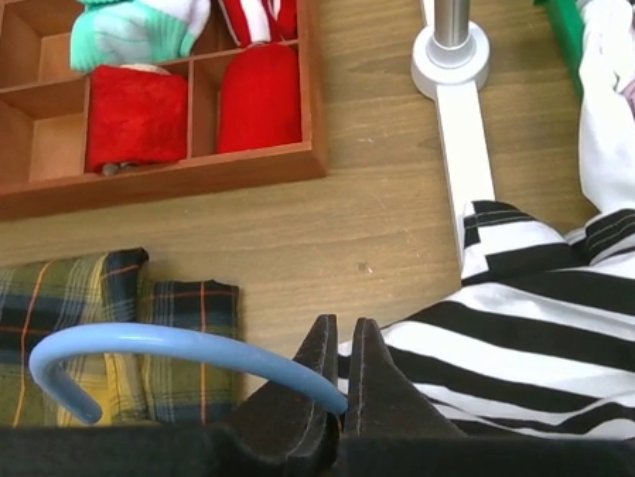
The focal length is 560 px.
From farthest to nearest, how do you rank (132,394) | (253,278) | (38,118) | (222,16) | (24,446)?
(38,118) > (222,16) > (253,278) > (132,394) > (24,446)

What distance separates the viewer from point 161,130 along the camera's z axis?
410 millimetres

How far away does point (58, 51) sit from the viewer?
52.3cm

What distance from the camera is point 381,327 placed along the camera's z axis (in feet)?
1.261

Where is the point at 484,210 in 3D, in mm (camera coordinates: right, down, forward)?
(109, -19, 355)

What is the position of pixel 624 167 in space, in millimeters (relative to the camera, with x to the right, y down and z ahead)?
(178, -41, 306)

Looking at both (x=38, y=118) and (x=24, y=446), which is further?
(x=38, y=118)

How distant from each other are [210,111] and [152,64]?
0.182ft

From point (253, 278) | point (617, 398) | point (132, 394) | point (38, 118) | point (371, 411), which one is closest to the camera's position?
point (371, 411)

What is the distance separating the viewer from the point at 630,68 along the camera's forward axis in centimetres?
32.8

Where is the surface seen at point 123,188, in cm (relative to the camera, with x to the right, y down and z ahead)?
(-14.6, -3.7, 43.8)

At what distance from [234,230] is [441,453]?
0.415 metres

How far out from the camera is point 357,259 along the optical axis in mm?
409

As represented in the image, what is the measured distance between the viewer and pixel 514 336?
0.315m

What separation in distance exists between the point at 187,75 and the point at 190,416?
25.3 cm

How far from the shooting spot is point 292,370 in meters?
0.089

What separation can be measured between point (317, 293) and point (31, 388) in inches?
8.11

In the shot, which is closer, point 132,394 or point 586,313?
point 586,313

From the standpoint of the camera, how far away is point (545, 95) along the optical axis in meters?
0.409

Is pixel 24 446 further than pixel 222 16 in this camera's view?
No

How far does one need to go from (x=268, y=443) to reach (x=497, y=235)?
306 millimetres

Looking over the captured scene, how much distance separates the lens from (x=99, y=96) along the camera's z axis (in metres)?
0.422

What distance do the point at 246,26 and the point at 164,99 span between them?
0.081 meters
